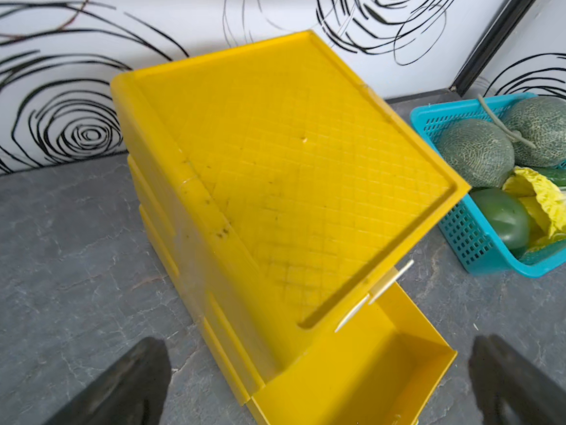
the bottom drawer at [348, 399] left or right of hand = right
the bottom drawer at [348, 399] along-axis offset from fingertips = 14.1 cm
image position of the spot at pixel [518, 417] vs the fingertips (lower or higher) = lower
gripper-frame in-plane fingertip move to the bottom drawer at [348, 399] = right 3.3 cm, down 27.7 cm
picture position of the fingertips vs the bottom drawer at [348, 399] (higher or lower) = higher
